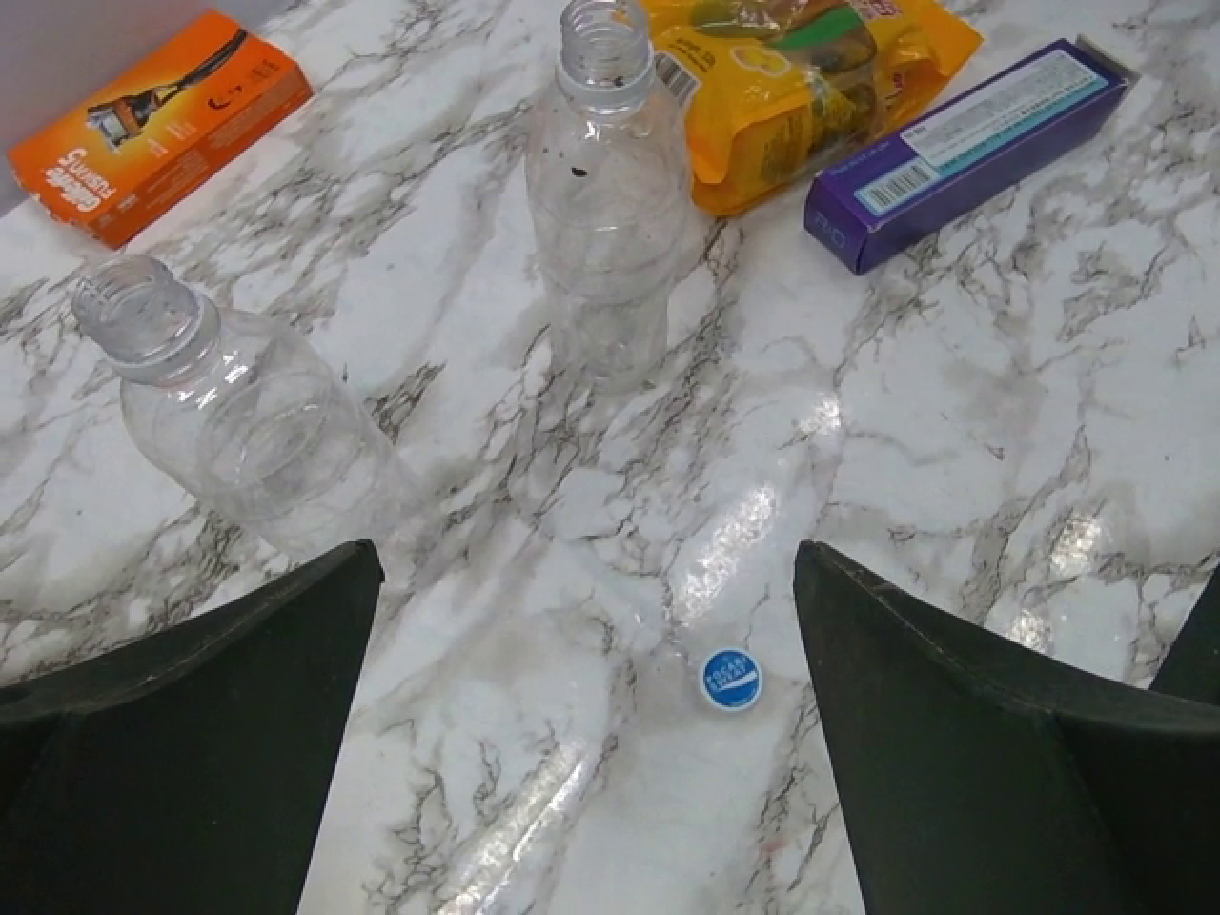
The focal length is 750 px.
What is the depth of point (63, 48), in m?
0.48
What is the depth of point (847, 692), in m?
0.12
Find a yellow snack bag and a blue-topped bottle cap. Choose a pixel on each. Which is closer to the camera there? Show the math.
Yellow snack bag: at (786, 84), depth ≈ 39.5 cm
Blue-topped bottle cap: at (731, 675), depth ≈ 33.1 cm
Depths: 33.1 < 39.5
Answer: blue-topped bottle cap
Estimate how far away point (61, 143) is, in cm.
49.3
